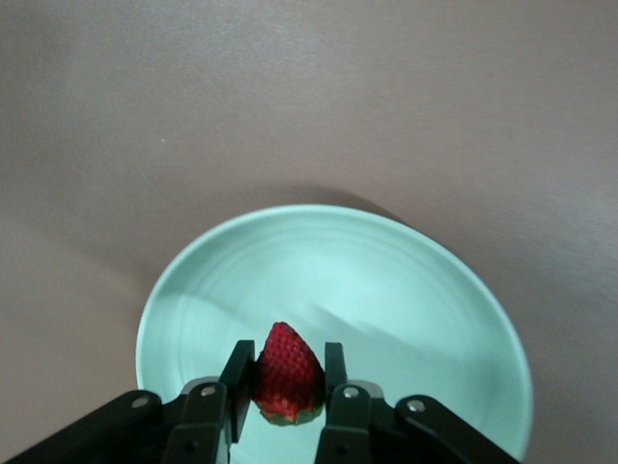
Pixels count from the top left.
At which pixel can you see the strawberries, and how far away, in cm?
(287,372), 13.6 centimetres
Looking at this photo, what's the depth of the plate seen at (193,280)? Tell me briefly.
The camera is separated from the plate seen at (193,280) by 19.4 centimetres.
